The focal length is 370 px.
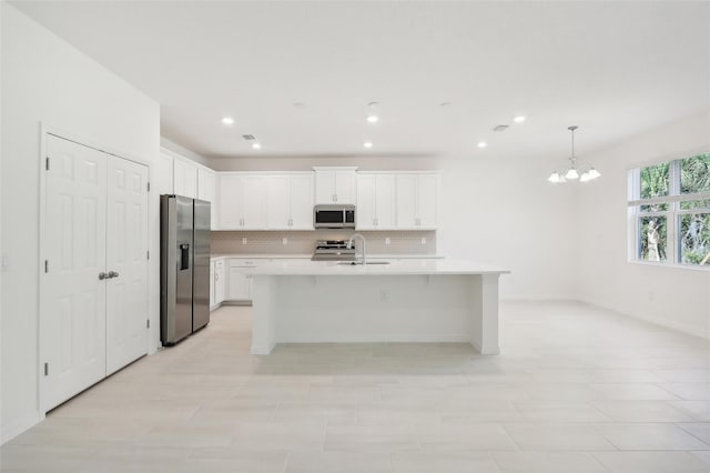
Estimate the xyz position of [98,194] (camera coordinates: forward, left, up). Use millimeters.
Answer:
(3031, 2131, 345)

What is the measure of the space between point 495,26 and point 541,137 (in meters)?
3.41

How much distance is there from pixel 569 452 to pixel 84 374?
11.3 ft

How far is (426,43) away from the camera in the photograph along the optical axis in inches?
110

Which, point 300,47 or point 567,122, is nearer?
point 300,47

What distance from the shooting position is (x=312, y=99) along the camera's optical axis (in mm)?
3912

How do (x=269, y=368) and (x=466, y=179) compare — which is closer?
(x=269, y=368)

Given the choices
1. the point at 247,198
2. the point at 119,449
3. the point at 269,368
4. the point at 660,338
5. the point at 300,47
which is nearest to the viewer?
the point at 119,449

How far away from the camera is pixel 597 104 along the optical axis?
4086mm

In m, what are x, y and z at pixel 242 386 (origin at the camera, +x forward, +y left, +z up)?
(2.99, 0.92, -1.23)

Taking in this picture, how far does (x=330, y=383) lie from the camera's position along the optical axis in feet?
10.0

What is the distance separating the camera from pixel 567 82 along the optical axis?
3494 millimetres

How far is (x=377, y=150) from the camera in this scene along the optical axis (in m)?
6.35

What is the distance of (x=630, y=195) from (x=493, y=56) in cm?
418

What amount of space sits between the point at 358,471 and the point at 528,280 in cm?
604

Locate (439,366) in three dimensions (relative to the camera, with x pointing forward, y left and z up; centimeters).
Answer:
(343, -80, -122)

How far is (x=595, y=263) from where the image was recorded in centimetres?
647

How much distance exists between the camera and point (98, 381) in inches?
120

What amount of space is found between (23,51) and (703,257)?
23.1 feet

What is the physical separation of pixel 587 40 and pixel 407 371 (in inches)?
120

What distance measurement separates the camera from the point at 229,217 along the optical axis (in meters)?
6.61

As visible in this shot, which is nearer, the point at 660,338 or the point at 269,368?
the point at 269,368

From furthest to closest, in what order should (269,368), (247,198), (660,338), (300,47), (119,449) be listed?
(247,198), (660,338), (269,368), (300,47), (119,449)
